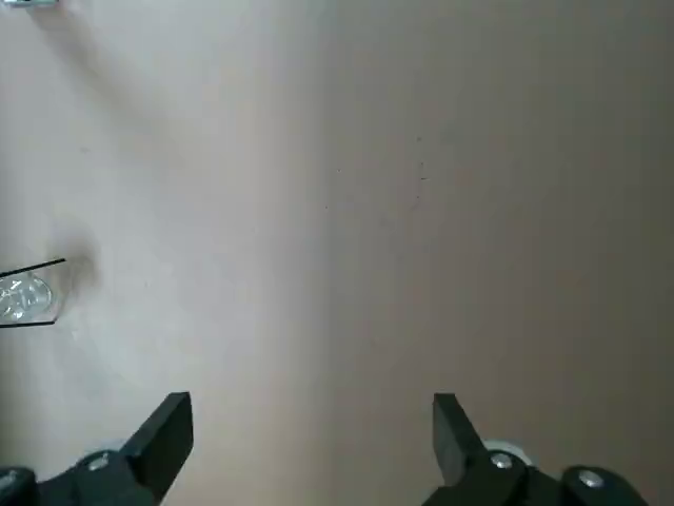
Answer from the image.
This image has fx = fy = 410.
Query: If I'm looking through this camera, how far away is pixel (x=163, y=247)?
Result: Around 0.631 metres
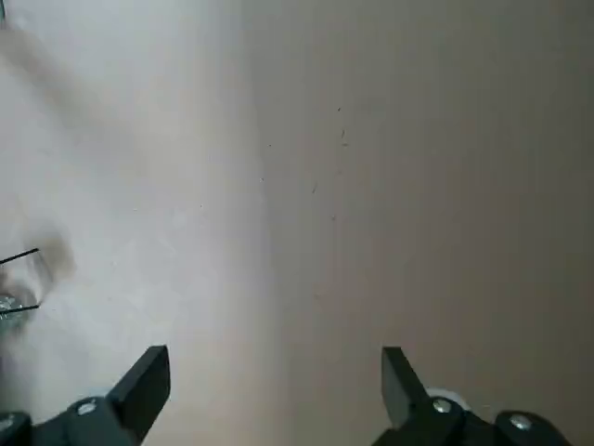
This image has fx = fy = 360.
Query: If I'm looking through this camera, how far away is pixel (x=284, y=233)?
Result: Around 0.593 metres
